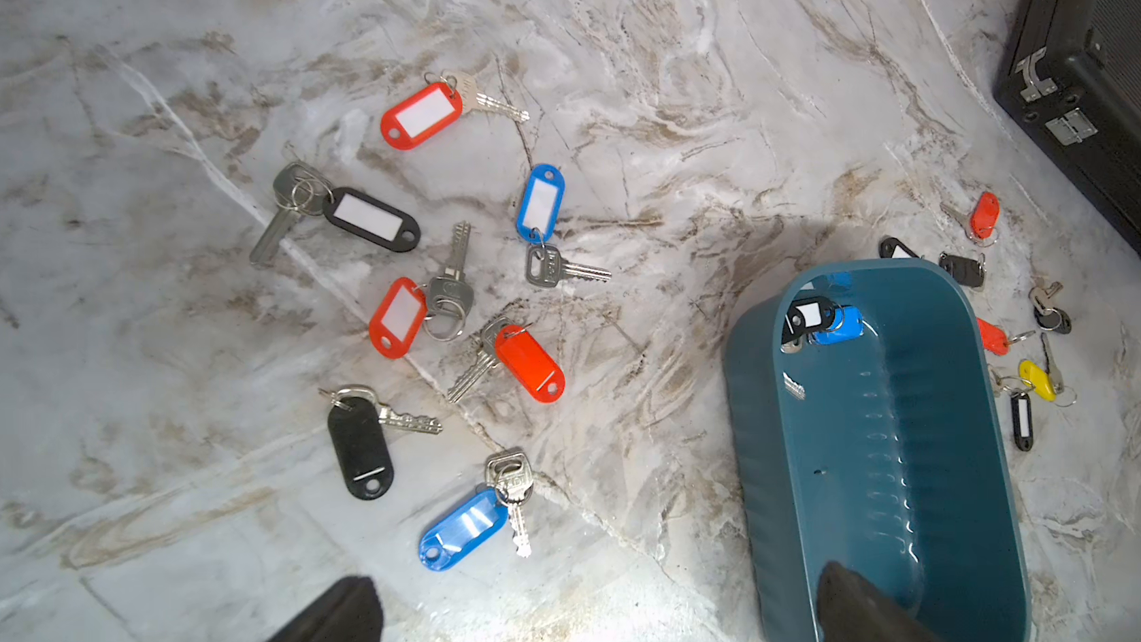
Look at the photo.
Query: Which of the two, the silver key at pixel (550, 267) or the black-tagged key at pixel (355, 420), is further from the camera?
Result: The silver key.
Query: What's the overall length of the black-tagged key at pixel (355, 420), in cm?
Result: 4.9 cm.
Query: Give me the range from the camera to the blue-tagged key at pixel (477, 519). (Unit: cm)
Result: 24.1 cm.
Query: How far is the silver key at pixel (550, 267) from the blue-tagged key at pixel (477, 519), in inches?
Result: 5.4 in.
